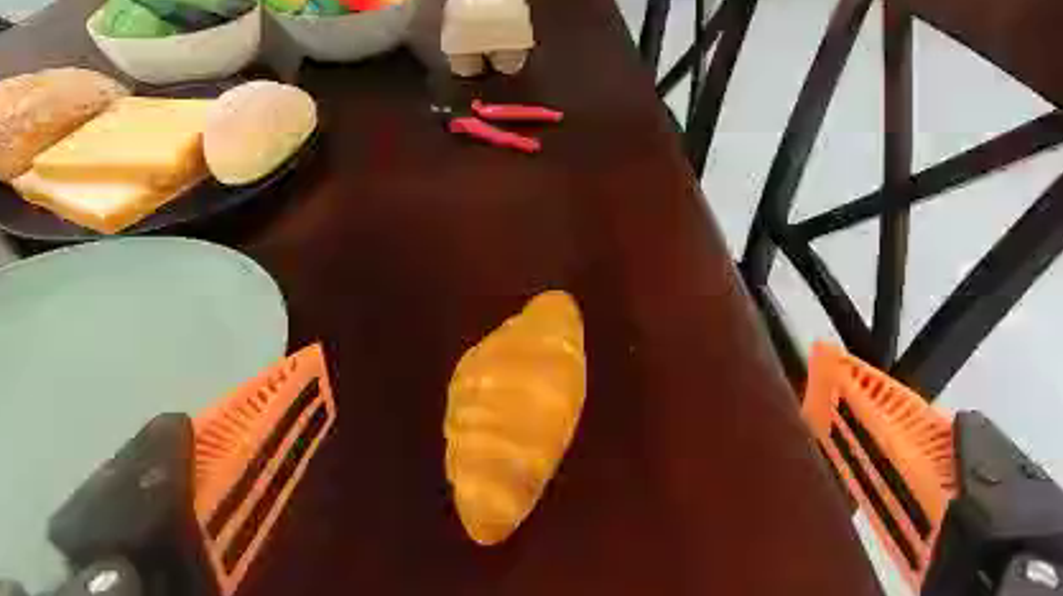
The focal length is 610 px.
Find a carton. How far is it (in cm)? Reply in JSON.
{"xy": [488, 19], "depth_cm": 59.8}
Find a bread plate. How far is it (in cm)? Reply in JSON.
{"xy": [207, 202], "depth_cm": 44.6}
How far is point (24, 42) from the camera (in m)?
0.67
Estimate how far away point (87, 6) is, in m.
0.75
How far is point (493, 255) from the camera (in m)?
0.42
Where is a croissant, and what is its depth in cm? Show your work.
Position in the image: (513, 421)
Opposite edges: (513, 314), (513, 531)
Span in pixels = 531 - 314 = 217 px
Actual span: about 10.6 cm
Depth = focal length * actual span / span in pixels = 610 * 10.6 / 217 = 29.8 cm
